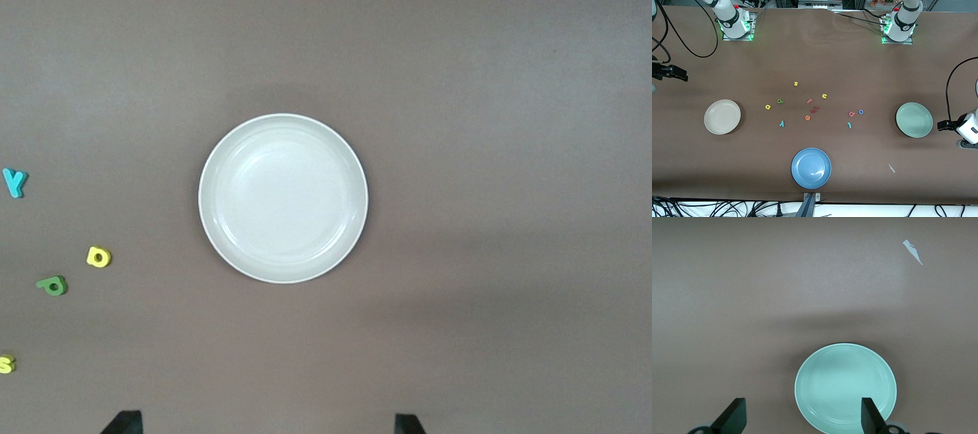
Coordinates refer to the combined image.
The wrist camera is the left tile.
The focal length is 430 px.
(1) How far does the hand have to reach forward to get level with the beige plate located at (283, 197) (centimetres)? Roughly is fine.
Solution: 37
